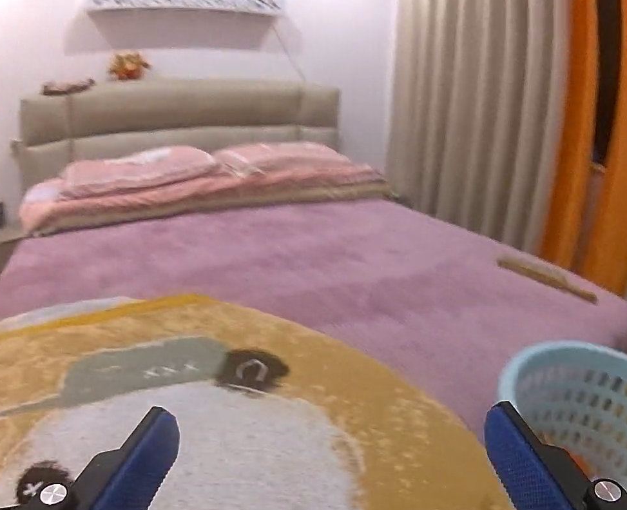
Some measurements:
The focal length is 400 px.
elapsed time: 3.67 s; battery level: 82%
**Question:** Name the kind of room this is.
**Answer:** A bedroom

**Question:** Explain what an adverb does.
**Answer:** An adverb modifies a verb, an adjective or another adverb.

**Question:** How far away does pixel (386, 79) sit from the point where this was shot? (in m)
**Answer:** 2.72

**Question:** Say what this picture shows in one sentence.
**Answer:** It shows a bedroom with a large bed, curtains and a light blue basket, seen from between two gripper fingers.

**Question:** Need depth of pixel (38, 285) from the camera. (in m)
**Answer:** 0.87

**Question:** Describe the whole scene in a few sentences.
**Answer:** A bed with a padded beige headboard, pink pillows and a purple-pink cover fills most of a bedroom. Beige and orange curtains hang on the right, and a pale blue plastic basket stands in the lower right. In the foreground is a yellow and white patterned surface, with two dark blue gripper fingers at the bottom edge.

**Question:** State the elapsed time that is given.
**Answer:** 3.67 s

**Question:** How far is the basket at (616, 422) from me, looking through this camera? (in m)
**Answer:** 0.35

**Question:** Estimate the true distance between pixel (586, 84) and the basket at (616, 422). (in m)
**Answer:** 1.74

